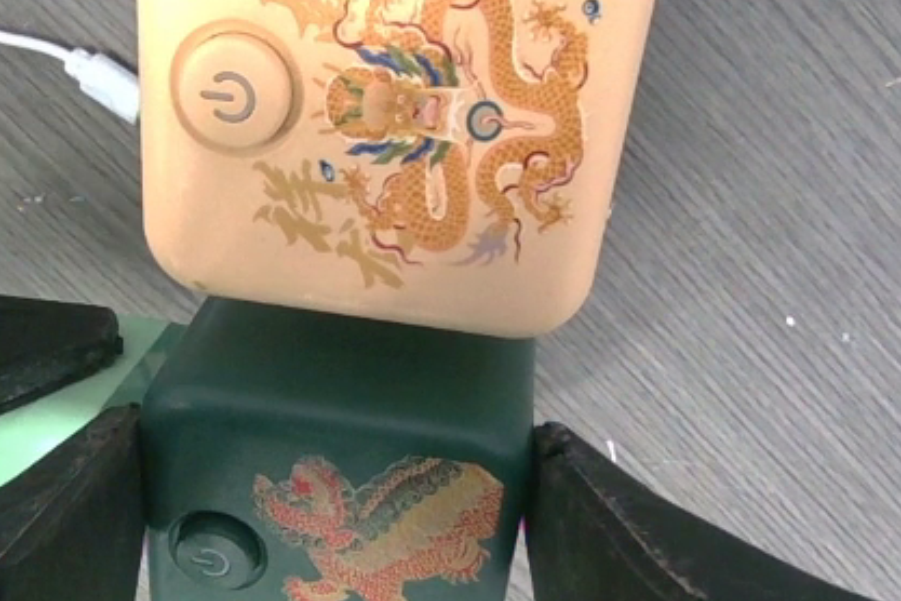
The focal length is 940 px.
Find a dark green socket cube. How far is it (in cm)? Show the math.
Pixel: (344, 422)
Endpoints: (144, 475), (514, 528)
Size in the image = √((514 − 144)² + (528 − 475)²) = 374 px
Physical size ≈ 5.4 cm
Depth = focal length × physical size ÷ size in the image = 940 × 5.4 ÷ 374 = 13.6 cm
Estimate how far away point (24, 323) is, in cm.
16.8
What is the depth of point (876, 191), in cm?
17.8
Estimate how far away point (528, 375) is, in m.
0.140
